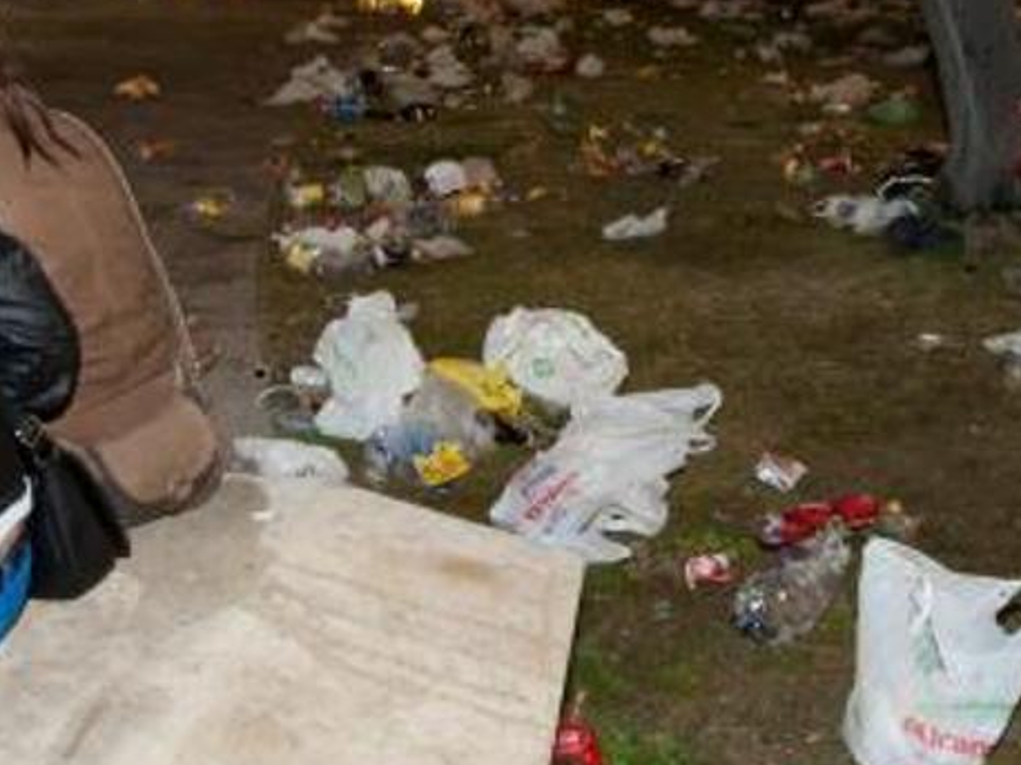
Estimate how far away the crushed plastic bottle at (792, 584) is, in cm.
366.4
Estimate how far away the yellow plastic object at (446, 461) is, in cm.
437.5
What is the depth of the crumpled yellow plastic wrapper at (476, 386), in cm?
476.2
